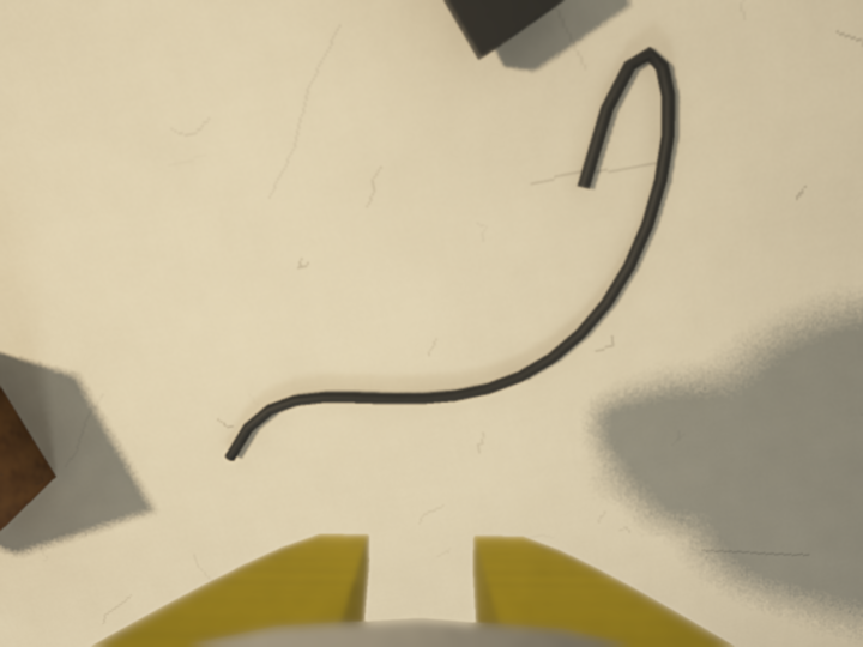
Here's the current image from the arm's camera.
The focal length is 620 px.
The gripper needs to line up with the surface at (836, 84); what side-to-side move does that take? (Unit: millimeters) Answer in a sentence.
The side-to-side move that centers the gripper on the surface at (836, 84) is 93 mm to the right.
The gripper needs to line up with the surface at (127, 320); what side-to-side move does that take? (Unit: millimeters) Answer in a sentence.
The side-to-side move that centers the gripper on the surface at (127, 320) is 73 mm to the left.
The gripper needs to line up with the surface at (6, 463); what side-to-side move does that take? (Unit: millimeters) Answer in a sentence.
The side-to-side move that centers the gripper on the surface at (6, 463) is 103 mm to the left.
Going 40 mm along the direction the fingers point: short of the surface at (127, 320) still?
Yes
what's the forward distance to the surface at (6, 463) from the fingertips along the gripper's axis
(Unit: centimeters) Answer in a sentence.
To be level with the surface at (6, 463), the gripper must still advance 6 cm.
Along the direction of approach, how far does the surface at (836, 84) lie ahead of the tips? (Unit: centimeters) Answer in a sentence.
To be level with the surface at (836, 84), the gripper must still advance 7 cm.
